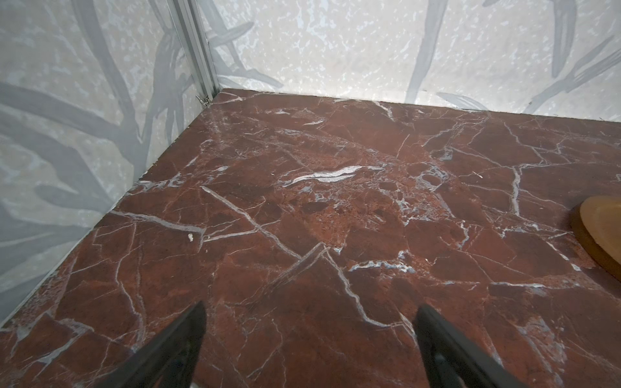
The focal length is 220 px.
[INFO] camera depth of point [148, 94] (mm): 327
[INFO] front-most of point [344, 47], point [354, 155]: point [354, 155]
[INFO] point [547, 81] camera depth (mm): 355
[INFO] sensor-to-point [321, 178] distance (mm): 256
